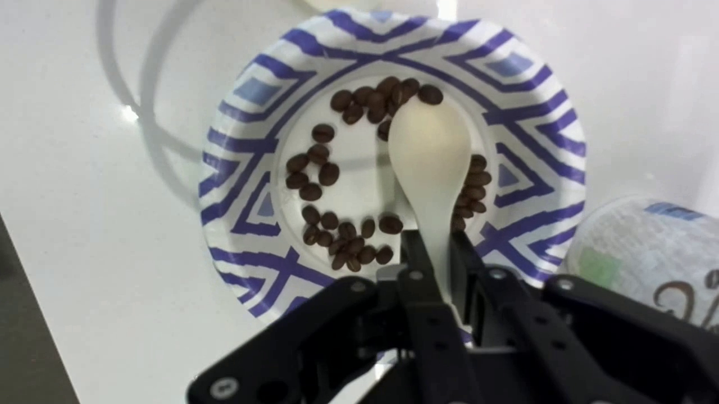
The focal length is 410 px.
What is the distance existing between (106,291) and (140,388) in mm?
66

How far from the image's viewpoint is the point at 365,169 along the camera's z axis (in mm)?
193

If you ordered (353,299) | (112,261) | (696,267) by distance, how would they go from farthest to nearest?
(112,261) → (696,267) → (353,299)

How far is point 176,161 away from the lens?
18.5 centimetres

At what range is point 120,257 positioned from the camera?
0.660 ft

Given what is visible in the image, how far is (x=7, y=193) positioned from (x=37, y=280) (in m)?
0.046

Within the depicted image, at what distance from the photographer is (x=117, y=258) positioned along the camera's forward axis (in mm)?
201

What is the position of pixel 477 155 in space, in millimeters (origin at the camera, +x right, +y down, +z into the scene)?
(53, -23, 191)

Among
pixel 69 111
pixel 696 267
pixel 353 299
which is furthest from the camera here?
pixel 69 111

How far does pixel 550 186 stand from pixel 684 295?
60mm

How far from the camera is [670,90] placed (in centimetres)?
18.9

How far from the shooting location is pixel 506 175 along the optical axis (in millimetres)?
191

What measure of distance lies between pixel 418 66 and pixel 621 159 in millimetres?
116

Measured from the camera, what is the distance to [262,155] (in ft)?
0.568

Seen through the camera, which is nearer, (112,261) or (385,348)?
(385,348)

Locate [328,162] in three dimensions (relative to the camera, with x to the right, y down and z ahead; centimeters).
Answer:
(-1.6, -2.0, 18.9)

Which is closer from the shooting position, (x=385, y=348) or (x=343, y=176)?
(x=385, y=348)

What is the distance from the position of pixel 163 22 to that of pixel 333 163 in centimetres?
8.8

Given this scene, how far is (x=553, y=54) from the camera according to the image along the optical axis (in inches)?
7.05

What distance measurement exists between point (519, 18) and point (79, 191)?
20.7cm

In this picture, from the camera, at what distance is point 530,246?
183 millimetres

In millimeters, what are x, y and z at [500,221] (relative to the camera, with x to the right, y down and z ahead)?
(66, 8, 197)
